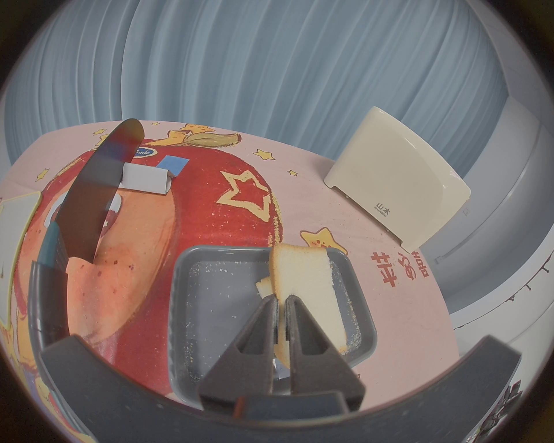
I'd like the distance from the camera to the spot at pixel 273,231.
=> 159 mm.
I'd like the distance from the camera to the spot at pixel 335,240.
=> 182 mm.
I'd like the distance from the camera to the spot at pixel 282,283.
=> 85 mm.
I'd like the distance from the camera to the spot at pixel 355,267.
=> 163 mm.
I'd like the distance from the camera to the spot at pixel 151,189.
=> 129 mm.
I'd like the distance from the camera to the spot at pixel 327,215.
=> 210 mm.
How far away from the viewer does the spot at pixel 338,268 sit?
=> 145 mm.
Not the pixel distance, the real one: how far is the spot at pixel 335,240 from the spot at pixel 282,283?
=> 120 mm.
